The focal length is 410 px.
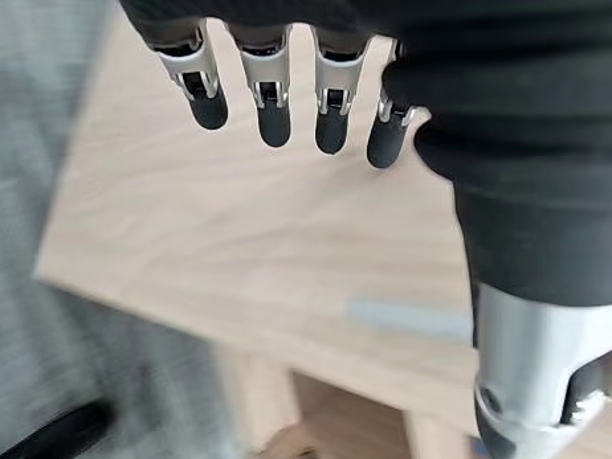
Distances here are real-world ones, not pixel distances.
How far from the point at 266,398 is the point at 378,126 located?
716mm

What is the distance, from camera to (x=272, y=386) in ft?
2.54

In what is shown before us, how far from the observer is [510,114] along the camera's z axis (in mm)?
49

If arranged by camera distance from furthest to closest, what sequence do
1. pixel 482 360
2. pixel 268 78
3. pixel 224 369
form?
pixel 224 369 → pixel 268 78 → pixel 482 360

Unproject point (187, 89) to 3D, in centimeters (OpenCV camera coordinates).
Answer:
(-4.4, -5.2, 15.3)

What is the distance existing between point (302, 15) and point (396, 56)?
0.02 metres

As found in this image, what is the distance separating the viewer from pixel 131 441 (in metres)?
0.67

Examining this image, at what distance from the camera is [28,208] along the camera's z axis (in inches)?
22.74

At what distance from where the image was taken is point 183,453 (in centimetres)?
73.5

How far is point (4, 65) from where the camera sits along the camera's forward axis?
0.56 metres

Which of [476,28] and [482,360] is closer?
[476,28]

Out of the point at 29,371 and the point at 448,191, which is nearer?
the point at 448,191

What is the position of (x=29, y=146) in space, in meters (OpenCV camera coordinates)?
(-0.390, -0.118, 0.580)

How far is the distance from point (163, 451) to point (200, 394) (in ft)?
0.36

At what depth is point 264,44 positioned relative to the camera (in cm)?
13.6

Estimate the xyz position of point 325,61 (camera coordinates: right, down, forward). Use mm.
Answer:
(6, -57, 142)

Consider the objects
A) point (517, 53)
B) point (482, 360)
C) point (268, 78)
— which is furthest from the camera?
point (268, 78)

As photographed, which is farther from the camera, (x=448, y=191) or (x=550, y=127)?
(x=448, y=191)

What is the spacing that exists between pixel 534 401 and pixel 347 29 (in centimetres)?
7.2

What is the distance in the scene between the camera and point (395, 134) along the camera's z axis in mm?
156

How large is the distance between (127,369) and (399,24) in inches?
28.90

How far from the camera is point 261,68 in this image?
0.501ft

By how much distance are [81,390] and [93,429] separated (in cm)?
6.0
